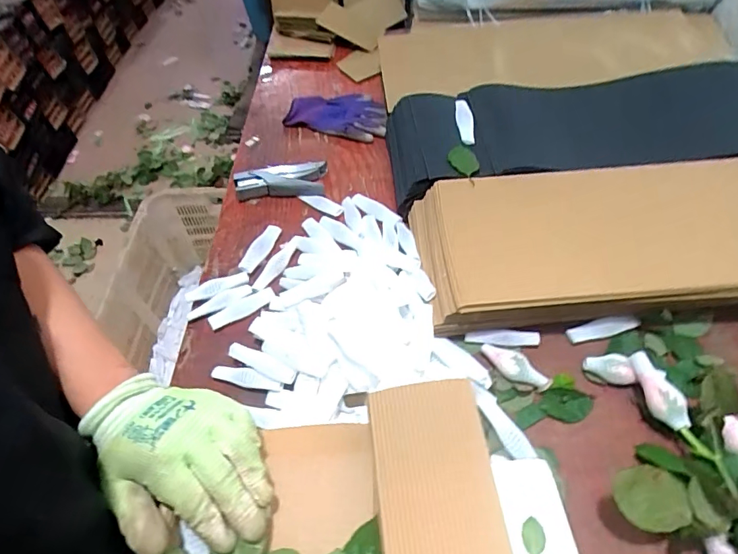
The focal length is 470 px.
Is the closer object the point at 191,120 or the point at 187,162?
the point at 187,162

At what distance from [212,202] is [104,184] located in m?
1.043

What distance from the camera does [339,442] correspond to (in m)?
0.413

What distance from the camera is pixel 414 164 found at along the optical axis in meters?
0.728

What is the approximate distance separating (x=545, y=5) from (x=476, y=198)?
0.568 meters

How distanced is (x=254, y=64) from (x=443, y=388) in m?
2.706

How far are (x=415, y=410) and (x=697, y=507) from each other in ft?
0.928

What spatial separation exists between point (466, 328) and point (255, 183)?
0.424 metres

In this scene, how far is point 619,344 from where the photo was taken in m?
0.595

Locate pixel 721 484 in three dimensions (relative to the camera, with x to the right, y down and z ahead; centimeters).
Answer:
(34.1, 20.0, 45.9)

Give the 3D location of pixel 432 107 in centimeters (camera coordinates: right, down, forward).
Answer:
(10.1, -26.9, 75.4)

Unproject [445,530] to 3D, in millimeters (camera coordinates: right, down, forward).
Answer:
(52, 173, 324)

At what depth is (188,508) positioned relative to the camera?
322 millimetres

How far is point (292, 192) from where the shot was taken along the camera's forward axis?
0.765m

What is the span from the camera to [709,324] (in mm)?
611

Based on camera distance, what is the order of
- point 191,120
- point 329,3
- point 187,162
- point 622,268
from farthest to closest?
point 191,120 > point 187,162 > point 329,3 > point 622,268

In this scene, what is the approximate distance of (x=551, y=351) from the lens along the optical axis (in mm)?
595

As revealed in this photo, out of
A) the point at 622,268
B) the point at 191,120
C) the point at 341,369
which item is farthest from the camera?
the point at 191,120

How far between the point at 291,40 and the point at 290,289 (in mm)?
693

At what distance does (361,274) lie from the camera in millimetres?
643

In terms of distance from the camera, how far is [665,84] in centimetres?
78.1

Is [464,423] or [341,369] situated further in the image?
[341,369]

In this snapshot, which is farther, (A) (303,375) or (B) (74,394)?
(A) (303,375)
